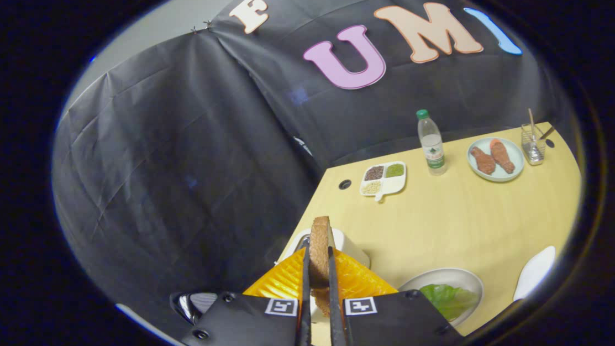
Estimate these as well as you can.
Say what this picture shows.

It shows a robotic-style gripper holding a slice of bread near a table set with food, in front of a dark backdrop with colourful letters.

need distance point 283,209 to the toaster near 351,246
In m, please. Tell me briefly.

The vector from point 283,209 to the toaster near 351,246 has a length of 0.593 m.

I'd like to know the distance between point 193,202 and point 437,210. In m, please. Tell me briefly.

Point 193,202 and point 437,210 are 0.811 m apart.

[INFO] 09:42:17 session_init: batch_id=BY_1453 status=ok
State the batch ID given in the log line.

BY_1453

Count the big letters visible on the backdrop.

Four

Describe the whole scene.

A gripper holds a slice of bread over a white appliance beside a light wooden table. On the table are a clear bottle with a green cap, a divided white dish of food, a plate of reddish-brown food, a glass holding a utensil, and a dish of leafy greens. Dark sheeting with large colourful letters hangs behind it.

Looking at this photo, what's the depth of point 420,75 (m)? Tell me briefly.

From where the picture was taken, point 420,75 is about 0.506 m away.

